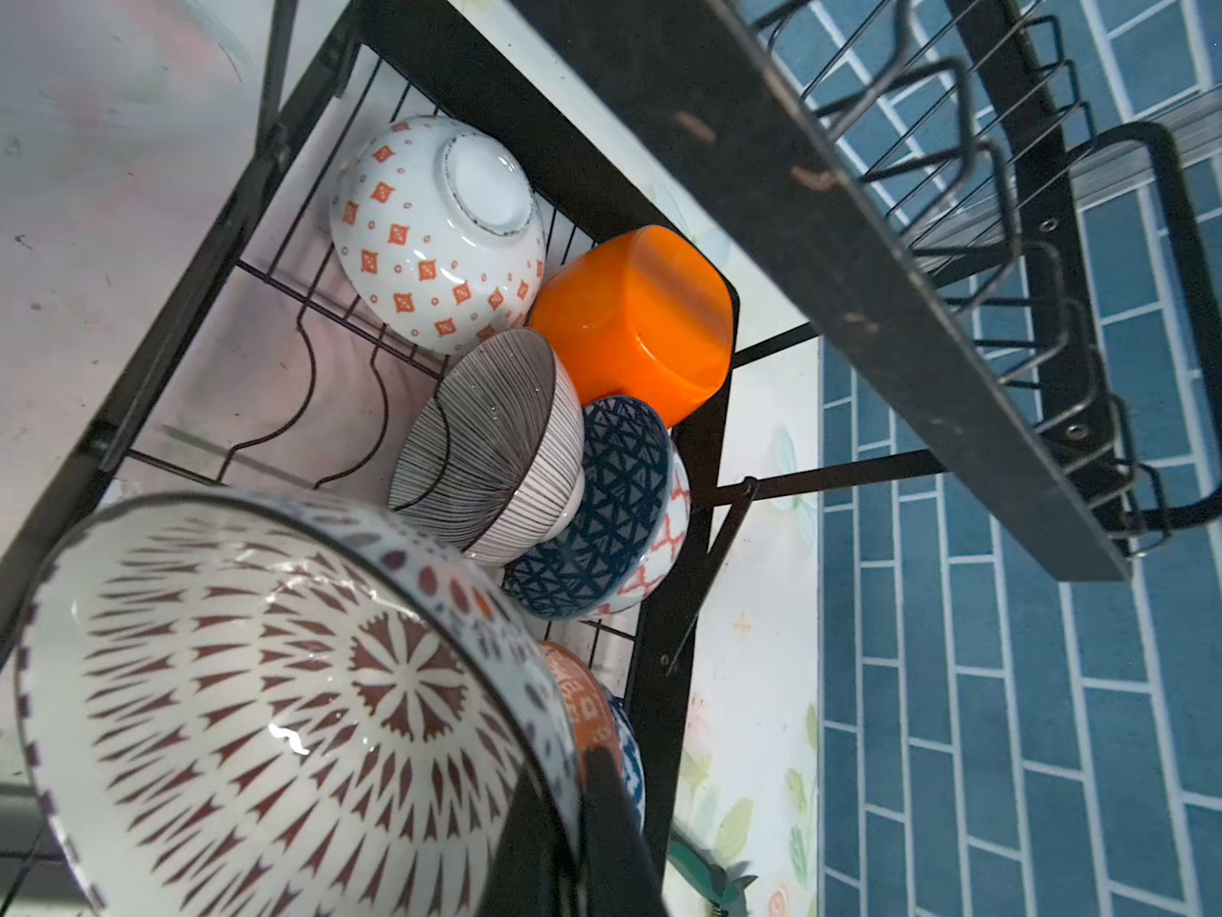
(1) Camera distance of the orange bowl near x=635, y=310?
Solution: The orange bowl near x=635, y=310 sits about 26.2 cm away.
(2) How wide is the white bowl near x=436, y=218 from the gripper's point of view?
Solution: Close to 9.7 cm.
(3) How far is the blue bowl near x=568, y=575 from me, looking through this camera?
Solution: It's roughly 25.1 cm from the lens.
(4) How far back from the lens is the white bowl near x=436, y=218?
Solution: The depth is 23.6 cm.
